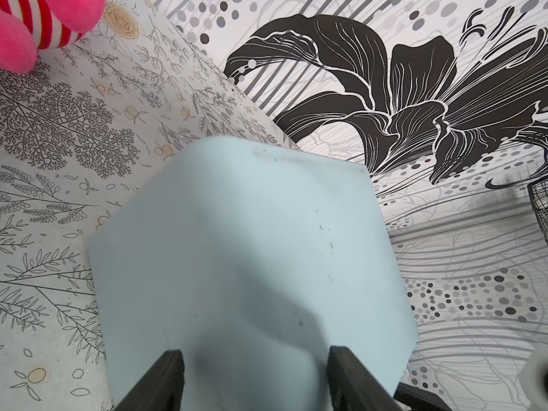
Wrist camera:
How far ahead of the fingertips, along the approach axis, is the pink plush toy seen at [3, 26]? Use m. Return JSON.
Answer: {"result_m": 0.106}
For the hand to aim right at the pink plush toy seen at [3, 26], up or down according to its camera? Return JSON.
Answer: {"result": "up"}
